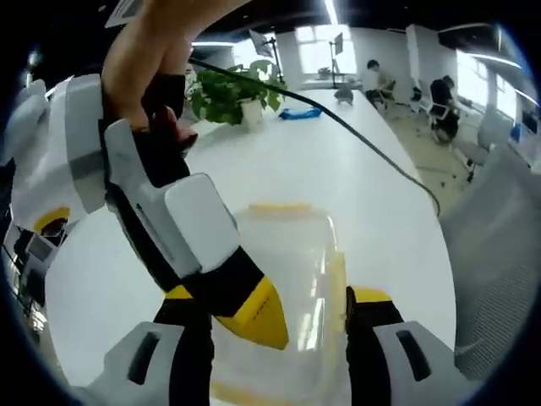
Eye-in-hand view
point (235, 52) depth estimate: 151 in.
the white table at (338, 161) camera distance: 15 in.
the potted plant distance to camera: 20 in.
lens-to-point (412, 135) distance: 86 in.
